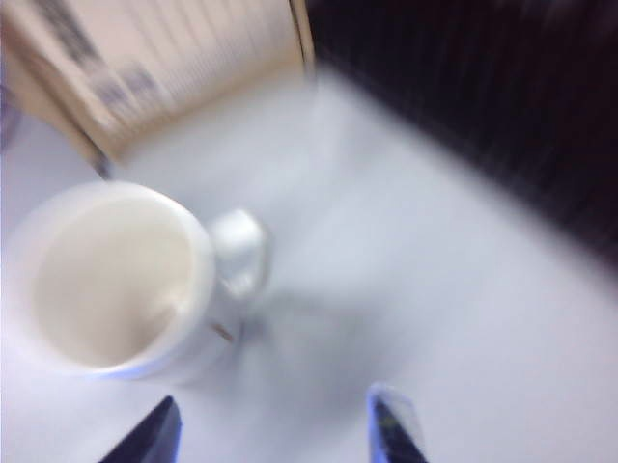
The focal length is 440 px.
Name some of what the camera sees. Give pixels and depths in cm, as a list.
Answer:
- white cup (116,280): 22.7 cm

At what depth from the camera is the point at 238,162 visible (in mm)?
340

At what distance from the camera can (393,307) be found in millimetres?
298

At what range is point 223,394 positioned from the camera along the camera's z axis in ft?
0.918

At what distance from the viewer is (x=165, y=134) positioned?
0.345 meters

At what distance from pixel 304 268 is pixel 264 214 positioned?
0.051 m

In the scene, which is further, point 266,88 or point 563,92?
point 266,88

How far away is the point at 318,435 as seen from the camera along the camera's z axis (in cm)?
27.1

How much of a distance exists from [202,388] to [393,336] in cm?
12.8

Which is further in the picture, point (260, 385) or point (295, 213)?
point (295, 213)

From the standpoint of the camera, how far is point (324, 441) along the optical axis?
0.269m

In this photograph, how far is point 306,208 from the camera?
0.325 meters

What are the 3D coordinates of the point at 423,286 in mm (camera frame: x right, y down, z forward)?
(75, 39, 302)

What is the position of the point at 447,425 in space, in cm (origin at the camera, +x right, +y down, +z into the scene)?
(8.2, 12.1, 27.2)

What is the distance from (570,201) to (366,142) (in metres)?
0.146

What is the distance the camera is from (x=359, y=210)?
1.059ft

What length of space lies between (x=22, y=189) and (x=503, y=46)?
0.356m

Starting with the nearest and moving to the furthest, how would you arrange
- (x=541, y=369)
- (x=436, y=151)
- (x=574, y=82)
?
(x=574, y=82), (x=541, y=369), (x=436, y=151)
